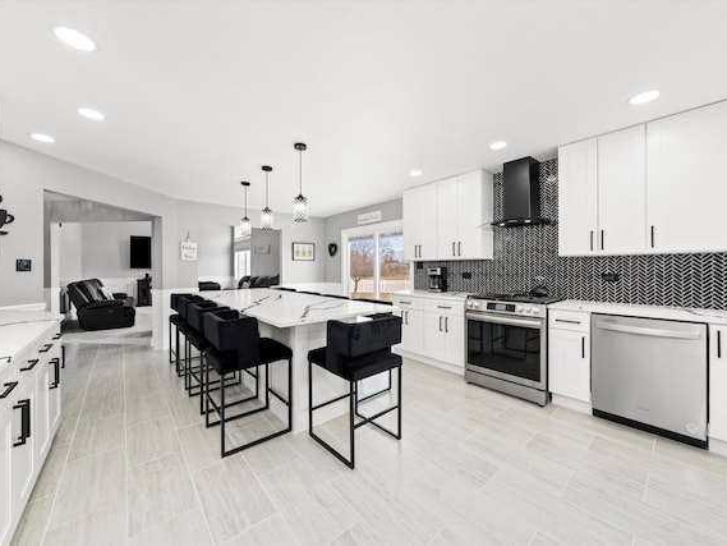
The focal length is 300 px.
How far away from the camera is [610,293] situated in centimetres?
300

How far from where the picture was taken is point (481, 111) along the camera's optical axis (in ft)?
7.86

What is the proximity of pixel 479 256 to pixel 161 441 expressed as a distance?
363 centimetres

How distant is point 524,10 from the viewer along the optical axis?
1.44m

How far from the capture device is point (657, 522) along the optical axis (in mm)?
1547

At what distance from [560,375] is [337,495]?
2247 millimetres

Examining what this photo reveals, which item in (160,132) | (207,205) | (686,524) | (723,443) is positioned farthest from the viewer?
(207,205)

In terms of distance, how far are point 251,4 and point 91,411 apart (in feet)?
11.0

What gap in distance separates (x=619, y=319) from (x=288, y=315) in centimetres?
262

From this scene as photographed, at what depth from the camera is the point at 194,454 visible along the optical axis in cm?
207

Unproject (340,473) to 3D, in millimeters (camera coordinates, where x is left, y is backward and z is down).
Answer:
(145, -1894, 1258)

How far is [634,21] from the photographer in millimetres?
1505

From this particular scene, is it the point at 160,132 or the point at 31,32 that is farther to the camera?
the point at 160,132

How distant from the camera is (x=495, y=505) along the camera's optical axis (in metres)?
1.65

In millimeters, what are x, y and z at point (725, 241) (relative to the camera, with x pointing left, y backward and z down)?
(-2663, -2233, -235)

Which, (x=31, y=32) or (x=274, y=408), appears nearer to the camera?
(x=31, y=32)

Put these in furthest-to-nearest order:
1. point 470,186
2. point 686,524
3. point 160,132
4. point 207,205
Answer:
1. point 207,205
2. point 470,186
3. point 160,132
4. point 686,524

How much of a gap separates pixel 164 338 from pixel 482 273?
4973 mm

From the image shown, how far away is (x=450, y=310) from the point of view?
370 cm

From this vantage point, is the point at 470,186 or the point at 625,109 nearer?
the point at 625,109

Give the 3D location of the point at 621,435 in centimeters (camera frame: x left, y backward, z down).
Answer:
(-200, -234, 126)

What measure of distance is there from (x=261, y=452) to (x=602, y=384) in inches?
109

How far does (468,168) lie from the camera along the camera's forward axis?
3701 millimetres
